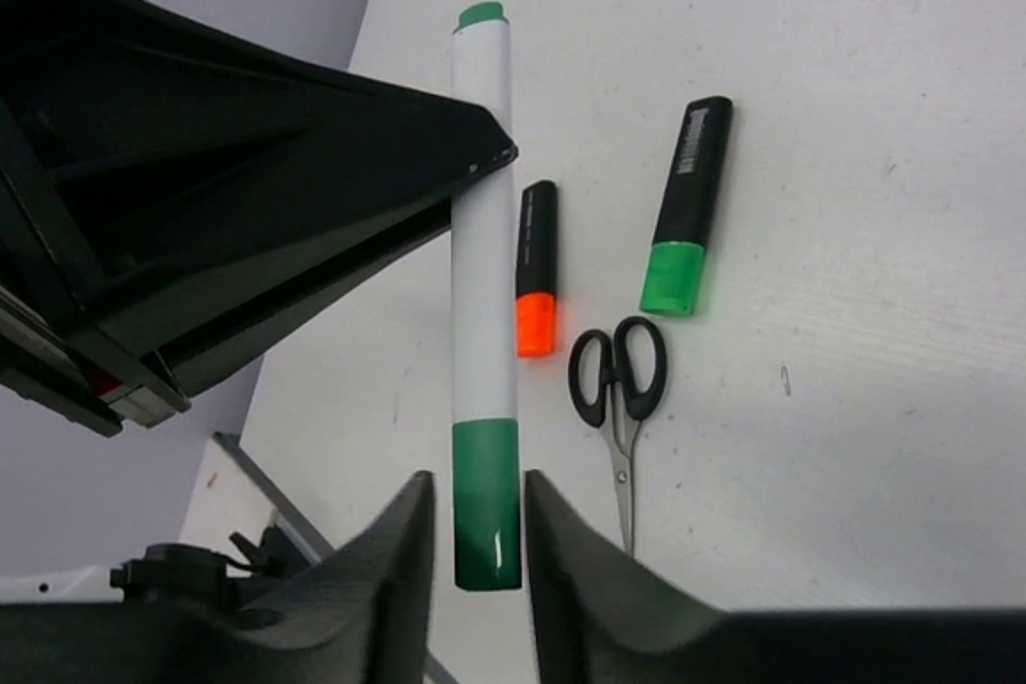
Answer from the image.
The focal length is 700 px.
(1) With the wrist camera held in place, toward which side should the green highlighter near 671,286 be moved to centre it horizontally in the image?
Solution: left
(2) width of the green highlighter near 671,286 more than 40 mm? (Y/N)
Solution: N
